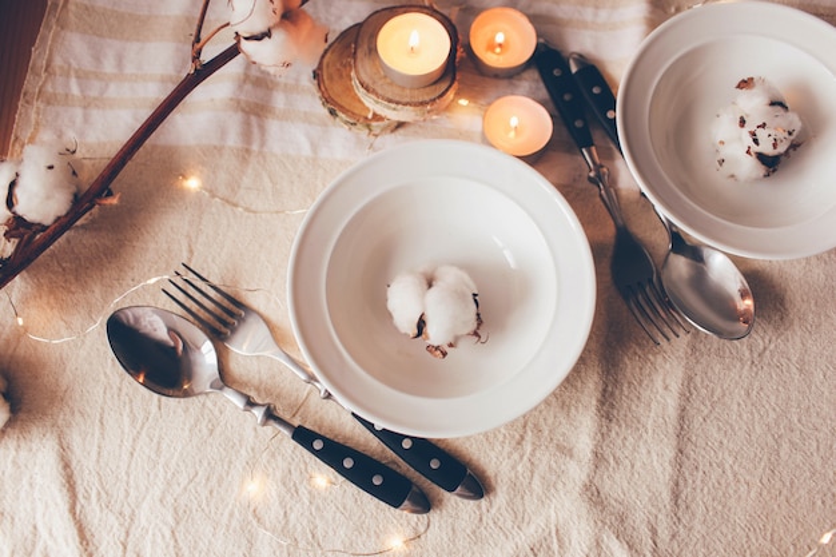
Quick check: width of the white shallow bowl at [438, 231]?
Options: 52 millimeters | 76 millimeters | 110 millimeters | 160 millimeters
160 millimeters
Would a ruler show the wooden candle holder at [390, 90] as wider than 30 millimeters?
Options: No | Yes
Yes
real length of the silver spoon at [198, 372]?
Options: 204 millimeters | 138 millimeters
204 millimeters
